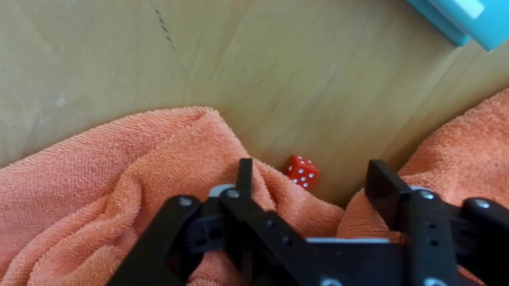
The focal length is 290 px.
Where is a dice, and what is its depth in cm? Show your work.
Position in the image: (302, 172)
Edge pixels: (286, 162), (315, 179)
Size in pixels = sqrt((315 - 286)^2 + (179 - 162)^2) = 34 px
Real size: about 2.1 cm
Depth = focal length * real size / size in pixels = 290 * 2.1 / 34 = 17.9 cm
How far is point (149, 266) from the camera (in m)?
0.082
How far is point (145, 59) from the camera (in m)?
0.162
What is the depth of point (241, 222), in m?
0.098
